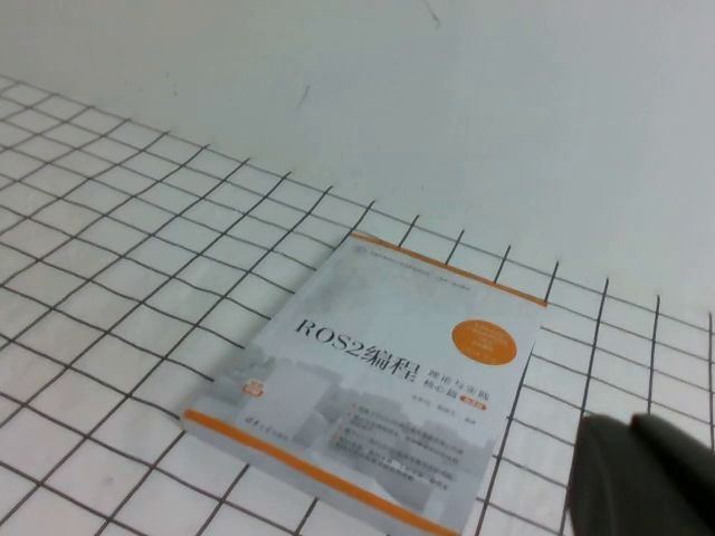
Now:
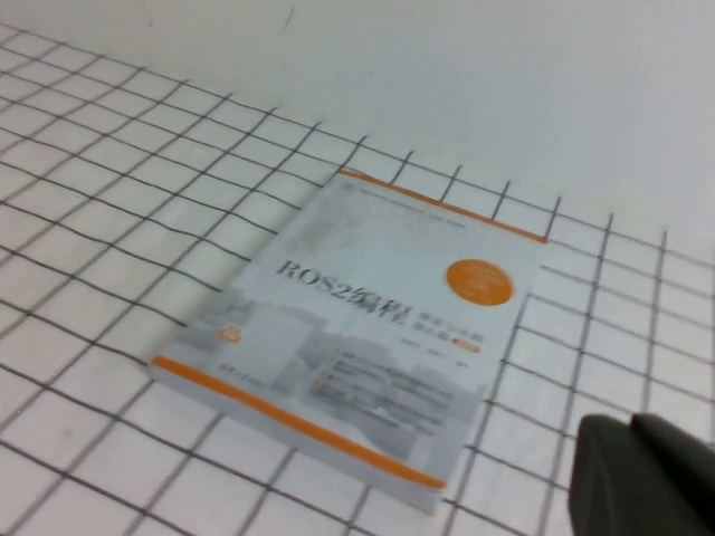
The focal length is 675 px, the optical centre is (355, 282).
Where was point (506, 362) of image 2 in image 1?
[512, 419]
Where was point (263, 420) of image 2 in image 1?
[287, 471]
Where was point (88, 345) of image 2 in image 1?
[124, 398]
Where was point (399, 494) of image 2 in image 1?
out of view
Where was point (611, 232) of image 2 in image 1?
[608, 296]
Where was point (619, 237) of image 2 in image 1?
[615, 301]
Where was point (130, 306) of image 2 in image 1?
[160, 361]
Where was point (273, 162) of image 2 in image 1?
[288, 224]
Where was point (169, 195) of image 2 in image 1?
[193, 255]
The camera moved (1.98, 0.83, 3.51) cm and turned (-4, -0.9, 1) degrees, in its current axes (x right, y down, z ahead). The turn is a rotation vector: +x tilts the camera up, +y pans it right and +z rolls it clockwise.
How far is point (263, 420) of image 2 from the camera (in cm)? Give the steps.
Same point in image 1: (287, 471)
Lens distortion: small
With the camera's turn undone = (287, 471) rotated by (4, 0.9, -1) degrees = (302, 422)
Parallax in x = 302 - 263 = 39 px
Pixels from centre = 302 - 355 = -53 px
Depth = (focal length · move right - pixels from centre · move ahead) / parallax = (675 · 1.98 - (-53) · 3.51) / 39 = (1336.5 - (-186.03)) / 39 = 1522.53 / 39 = 39.0 cm
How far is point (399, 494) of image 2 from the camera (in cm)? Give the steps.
Same point in image 1: out of view, so can't triangulate
Estimated depth ≈ 37.5 cm
